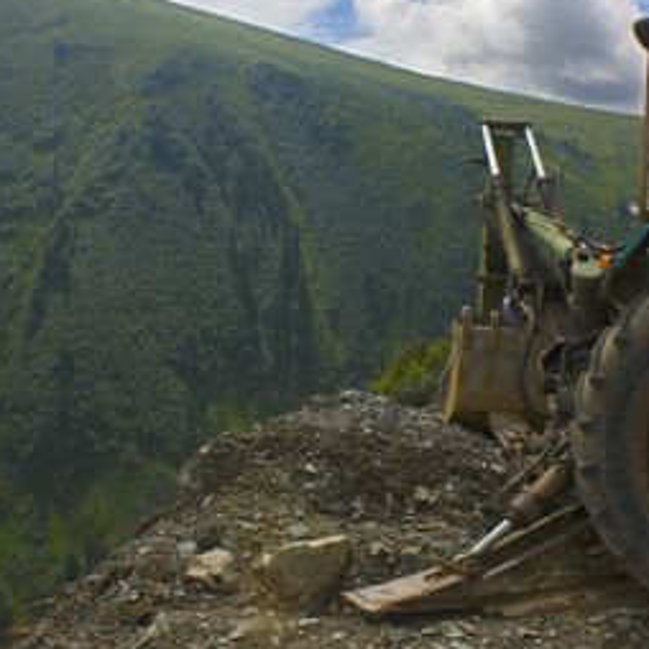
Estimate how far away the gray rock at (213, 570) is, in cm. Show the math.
Opposite edges: (184, 572), (234, 572)
True span: about 28.6 cm
Apparent span = 234 - 184 = 50 px
Focal length: about 1180 px
Depth = focal length * true span / apparent span = 1180 * 28.6 / 50 = 675.0 cm
